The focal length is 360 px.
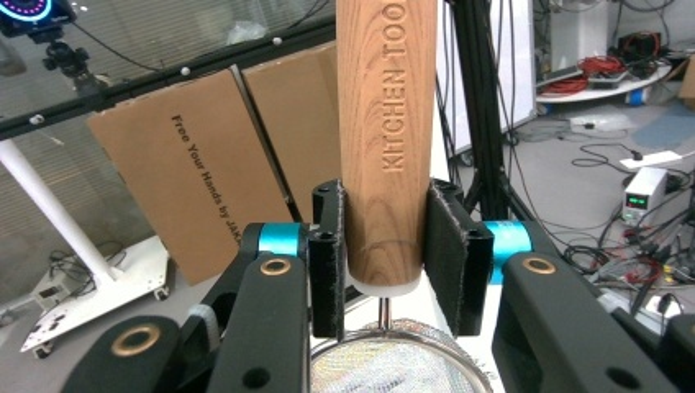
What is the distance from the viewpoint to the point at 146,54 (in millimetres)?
1920

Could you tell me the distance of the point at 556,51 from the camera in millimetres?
2625

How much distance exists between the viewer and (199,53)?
2.01m

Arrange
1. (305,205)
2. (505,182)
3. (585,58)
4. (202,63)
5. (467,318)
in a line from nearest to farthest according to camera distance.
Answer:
(467,318) < (202,63) < (505,182) < (305,205) < (585,58)

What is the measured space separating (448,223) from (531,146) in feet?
7.82

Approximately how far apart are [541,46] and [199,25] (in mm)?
2371

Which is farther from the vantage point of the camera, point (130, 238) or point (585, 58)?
point (585, 58)

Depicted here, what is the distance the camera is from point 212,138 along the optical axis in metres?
1.64

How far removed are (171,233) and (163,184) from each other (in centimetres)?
25.4

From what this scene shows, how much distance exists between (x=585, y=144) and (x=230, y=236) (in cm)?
203.5

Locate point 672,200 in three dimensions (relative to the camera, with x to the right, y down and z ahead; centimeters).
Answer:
(127.2, 1.4, 137.6)

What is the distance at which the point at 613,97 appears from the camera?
2.42 meters

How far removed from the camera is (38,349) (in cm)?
167.1

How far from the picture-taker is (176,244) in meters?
1.75

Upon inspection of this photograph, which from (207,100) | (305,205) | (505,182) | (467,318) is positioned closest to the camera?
(467,318)

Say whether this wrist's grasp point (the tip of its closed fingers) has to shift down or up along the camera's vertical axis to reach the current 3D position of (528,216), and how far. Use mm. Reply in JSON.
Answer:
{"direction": "down", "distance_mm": 64}

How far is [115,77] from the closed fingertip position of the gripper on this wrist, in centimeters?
109.1

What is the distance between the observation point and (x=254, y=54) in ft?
3.10

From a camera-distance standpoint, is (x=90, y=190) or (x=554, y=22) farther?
(x=554, y=22)

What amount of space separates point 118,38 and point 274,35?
1413 mm

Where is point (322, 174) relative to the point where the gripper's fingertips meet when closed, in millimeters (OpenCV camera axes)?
(-137, -128, 1773)

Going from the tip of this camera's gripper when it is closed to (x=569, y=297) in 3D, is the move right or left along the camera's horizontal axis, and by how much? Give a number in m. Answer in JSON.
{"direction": "right", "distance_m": 0.030}

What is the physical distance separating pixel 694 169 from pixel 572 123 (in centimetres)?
82.4

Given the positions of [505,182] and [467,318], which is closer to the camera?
[467,318]

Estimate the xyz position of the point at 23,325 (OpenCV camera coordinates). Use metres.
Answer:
(-1.794, 0.713, 1.967)

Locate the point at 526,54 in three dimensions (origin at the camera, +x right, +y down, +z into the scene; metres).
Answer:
(1.118, -0.882, 2.187)

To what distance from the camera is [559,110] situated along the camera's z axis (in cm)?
249.0
